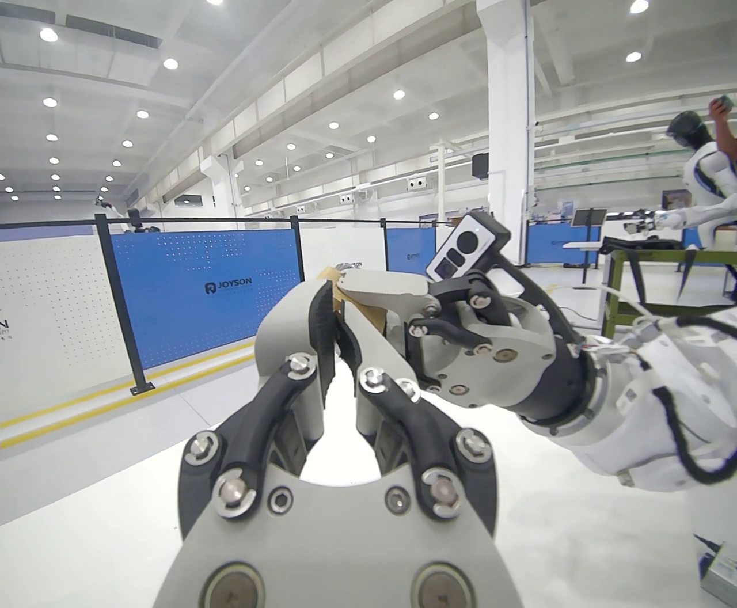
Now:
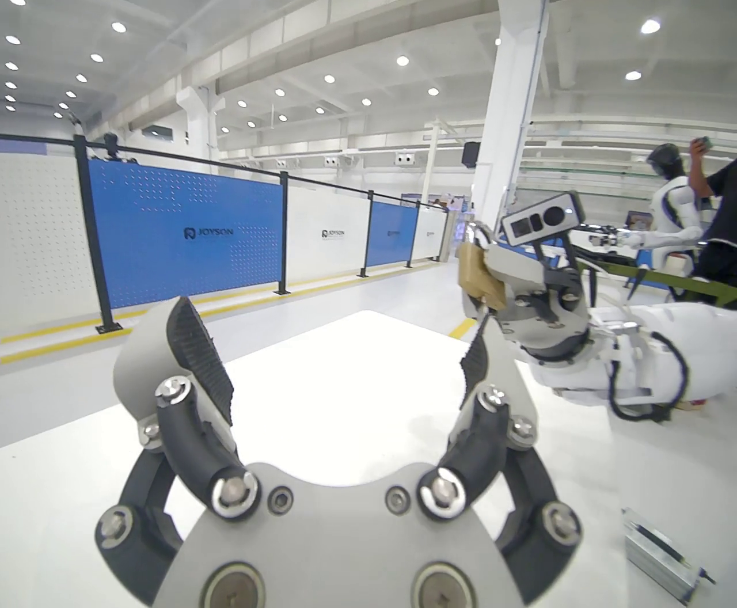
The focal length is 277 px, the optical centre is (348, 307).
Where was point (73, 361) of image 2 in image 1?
[108, 424]
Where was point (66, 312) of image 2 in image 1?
[102, 377]
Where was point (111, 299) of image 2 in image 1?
[142, 360]
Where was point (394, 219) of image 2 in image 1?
[411, 242]
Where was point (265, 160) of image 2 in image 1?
[285, 209]
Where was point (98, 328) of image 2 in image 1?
[132, 390]
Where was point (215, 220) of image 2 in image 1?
[234, 272]
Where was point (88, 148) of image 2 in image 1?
[112, 225]
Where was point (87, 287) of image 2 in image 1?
[120, 350]
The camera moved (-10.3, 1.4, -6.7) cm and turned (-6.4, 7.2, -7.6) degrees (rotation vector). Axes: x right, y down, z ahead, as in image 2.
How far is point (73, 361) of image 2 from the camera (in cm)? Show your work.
Match in image 1: (108, 424)
Lens distortion: too large to triangulate
Depth by eye: about 136.9 cm
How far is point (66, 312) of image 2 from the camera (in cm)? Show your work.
Match in image 1: (102, 377)
Lens distortion: too large to triangulate
Depth by eye: about 155.6 cm
